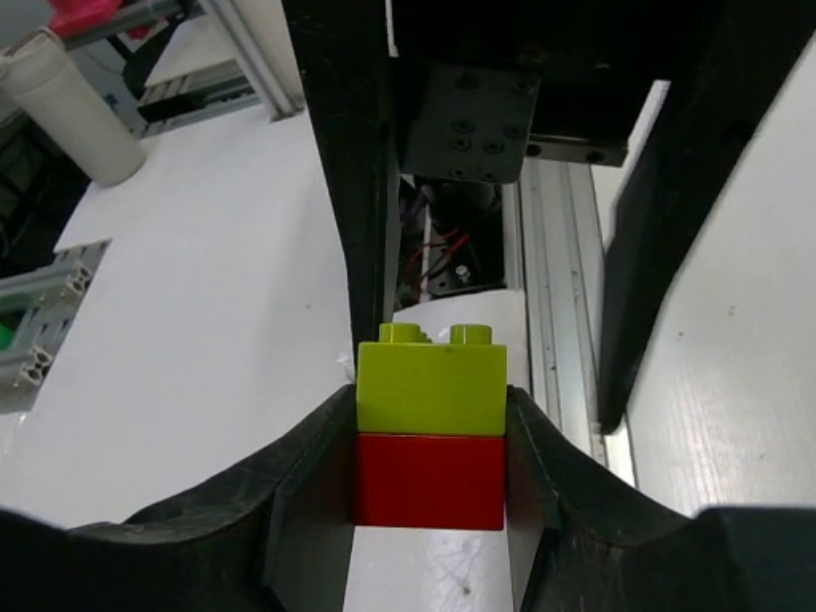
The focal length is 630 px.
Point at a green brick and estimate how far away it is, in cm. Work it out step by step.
Location: (419, 388)
Opposite edges: (357, 378), (505, 381)
Size in pixels = √((505 - 357)² + (381 - 378)²) = 148 px
Physical size ≈ 3.1 cm
Distance = focal length · physical size / size in pixels = 630 · 3.1 / 148 = 13.2 cm
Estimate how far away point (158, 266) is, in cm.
70.3
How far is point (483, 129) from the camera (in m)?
0.180
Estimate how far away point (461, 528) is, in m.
0.129
